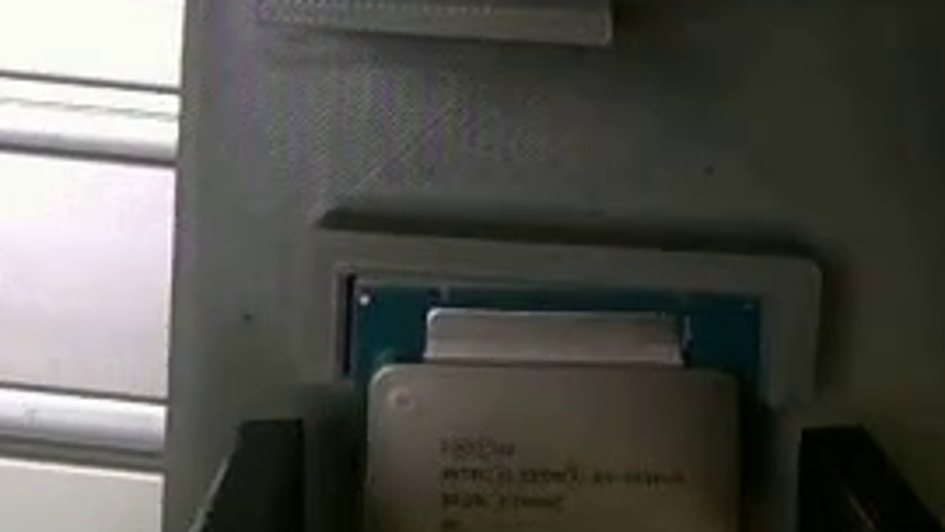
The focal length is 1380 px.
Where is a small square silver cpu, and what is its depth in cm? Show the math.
Pixel: (551, 502)
Edges: (365, 530), (740, 530)
Apparent size = 740 − 365 = 375 px
Actual size ≈ 4.2 cm
Distance from the camera = focal length × actual size ÷ apparent size = 1380 × 4.2 ÷ 375 = 15.5 cm
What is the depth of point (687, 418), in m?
0.152
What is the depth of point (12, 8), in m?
0.173
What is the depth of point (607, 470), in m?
0.152
